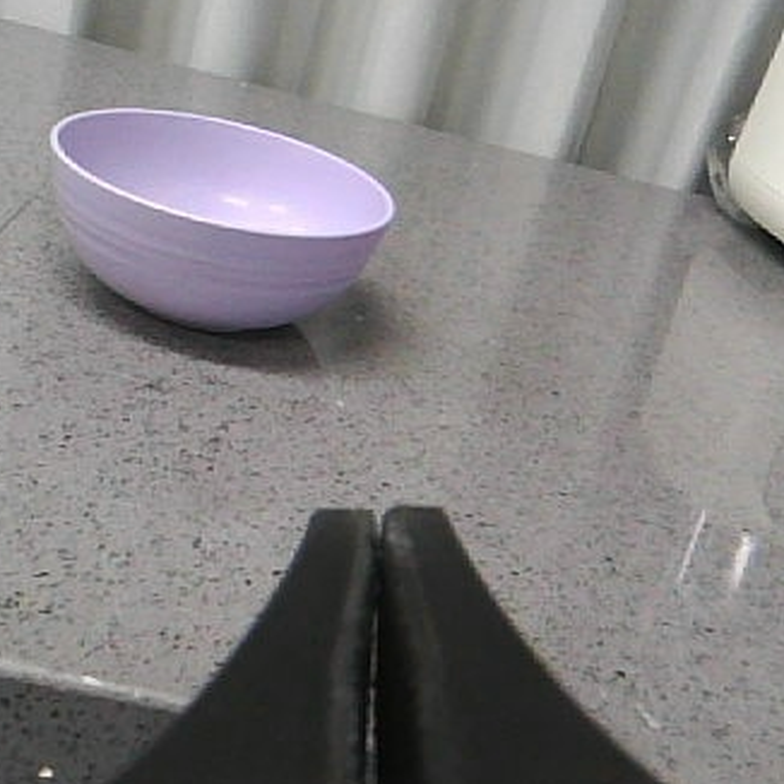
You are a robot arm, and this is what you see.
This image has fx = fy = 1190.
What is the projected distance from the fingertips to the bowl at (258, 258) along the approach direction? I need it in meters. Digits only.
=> 0.30
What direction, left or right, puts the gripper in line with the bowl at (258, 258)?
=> left
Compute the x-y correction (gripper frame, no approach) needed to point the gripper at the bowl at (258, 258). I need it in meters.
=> left 0.04; down 0.07
